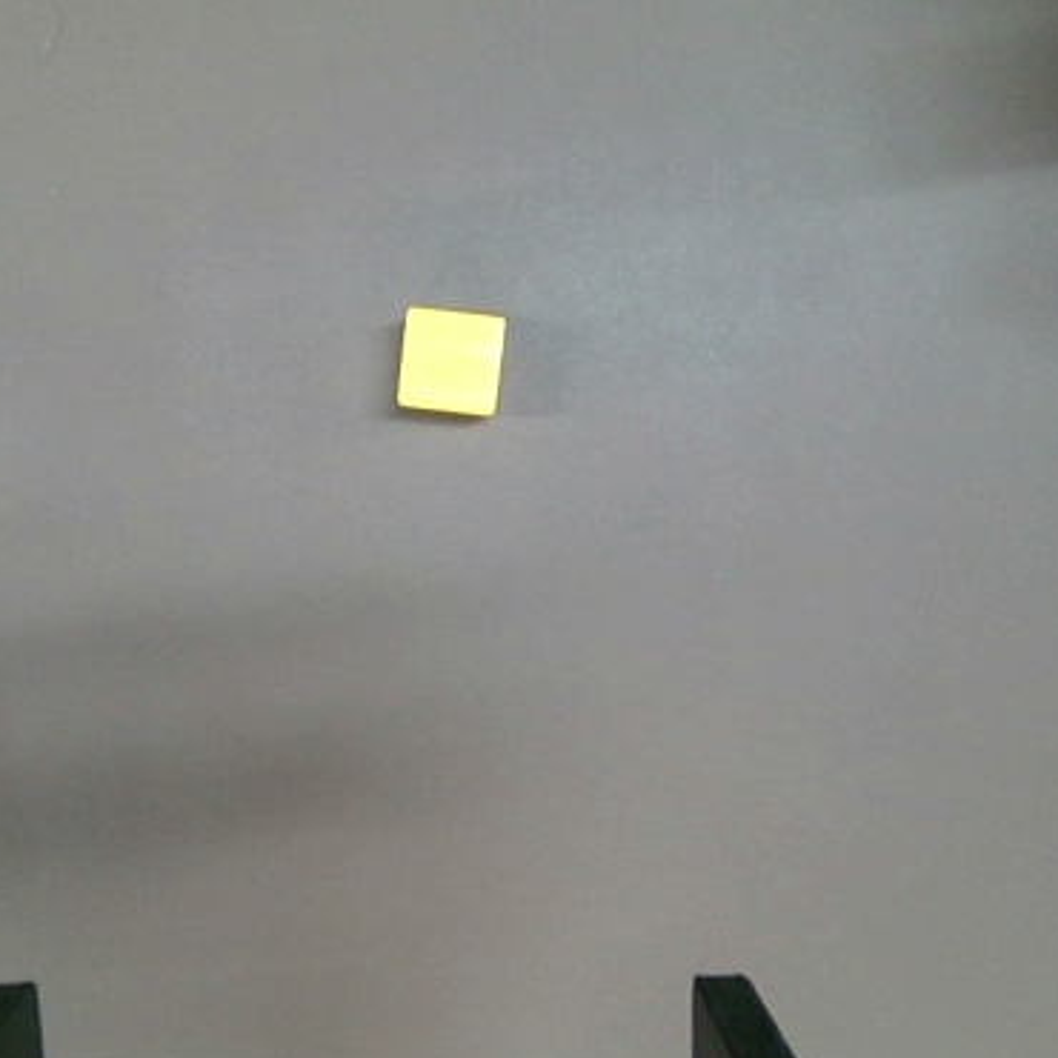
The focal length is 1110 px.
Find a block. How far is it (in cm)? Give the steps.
Position in the image: (456, 358)
Endpoints: (397, 358), (505, 370)
Size in pixels = √((505 − 397)² + (370 − 358)²) = 109 px
True size ≈ 5.5 cm
Distance = focal length × true size / size in pixels = 1110 × 5.5 / 109 = 56.0 cm
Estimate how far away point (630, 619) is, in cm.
62.1
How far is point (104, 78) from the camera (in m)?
0.579
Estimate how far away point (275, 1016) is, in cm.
66.0
